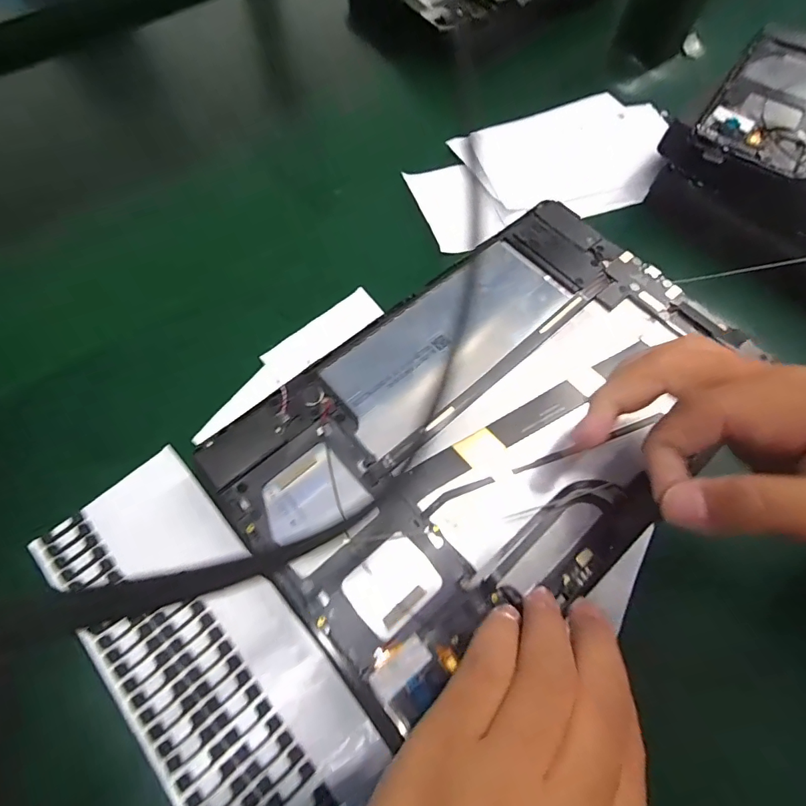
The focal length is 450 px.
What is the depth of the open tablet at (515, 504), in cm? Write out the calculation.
Endpoints: (307, 632), (734, 325)
Actual size ≈ 24.4 cm
Apparent size = √((734 − 307)² + (632 − 325)²) = 526 px
Distance = focal length × actual size ÷ apparent size = 450 × 24.4 ÷ 526 = 20.9 cm
